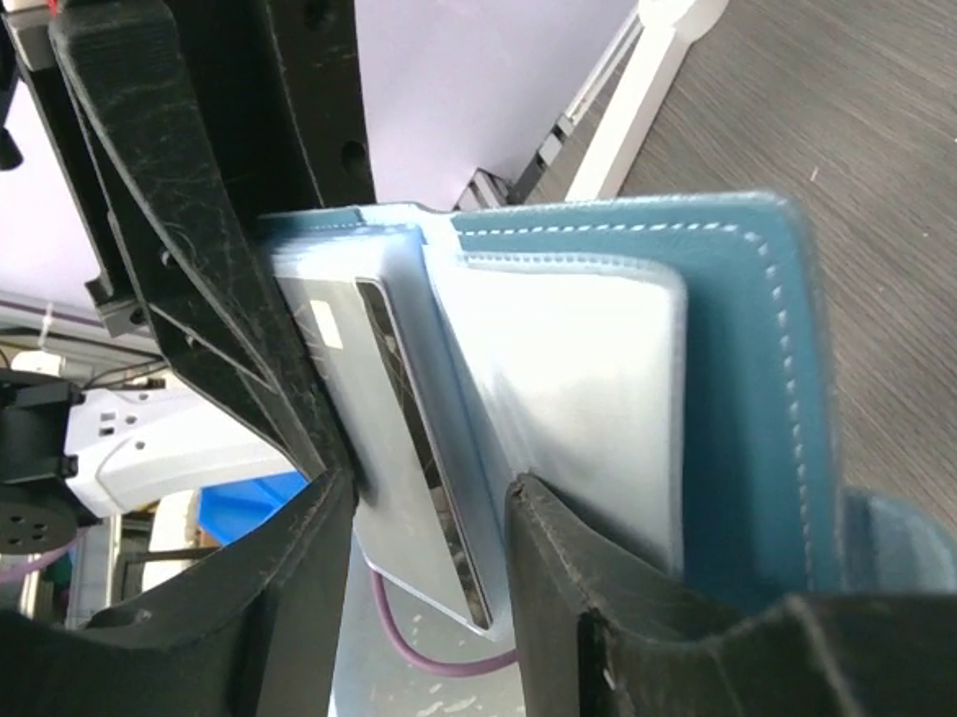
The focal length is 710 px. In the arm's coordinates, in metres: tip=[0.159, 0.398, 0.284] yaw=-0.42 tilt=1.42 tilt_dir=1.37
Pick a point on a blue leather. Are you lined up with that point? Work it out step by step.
Blue leather: pixel (776, 539)
Going straight down, the gripper lands at: (424, 486)
Offset right in the image ~ 0.067 m
Offset up in the image ~ -0.024 m
Image right, in the arm's axes = (cos(yaw), sin(yaw)) = (cos(-0.42), sin(-0.42)) = (0.913, -0.408)
Image up, in the arm's axes = (-sin(yaw), cos(yaw)) = (0.408, 0.913)
Move = offset right * image right + offset up * image up = 0.067 * (0.913, -0.408) + (-0.024) * (0.408, 0.913) = (0.051, -0.049) m
Target = tip + move = (0.159, 0.398) + (0.051, -0.049) = (0.210, 0.349) m
Length of the move = sqrt(0.051**2 + (-0.049)**2) = 0.071 m
Lined up (within 0.02 m)? 0.071 >= 0.02, so no
